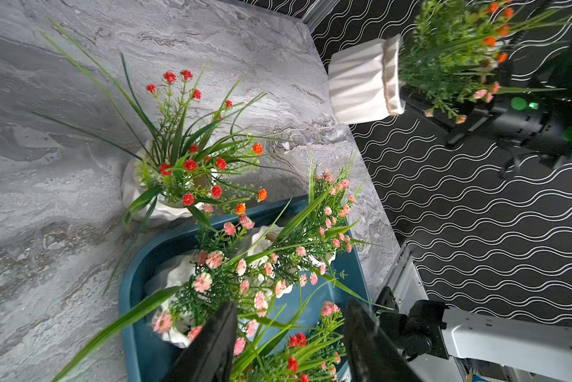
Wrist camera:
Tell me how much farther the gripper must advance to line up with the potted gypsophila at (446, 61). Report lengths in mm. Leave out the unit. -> 211
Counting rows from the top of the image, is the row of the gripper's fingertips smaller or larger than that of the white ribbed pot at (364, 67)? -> larger
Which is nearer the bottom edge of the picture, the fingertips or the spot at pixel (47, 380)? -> the spot at pixel (47, 380)
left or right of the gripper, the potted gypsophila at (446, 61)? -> right
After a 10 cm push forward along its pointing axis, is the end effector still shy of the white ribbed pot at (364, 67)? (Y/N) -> Y
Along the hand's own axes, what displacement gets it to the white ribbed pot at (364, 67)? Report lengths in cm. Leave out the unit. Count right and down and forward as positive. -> [8.6, -9.0, 23.8]
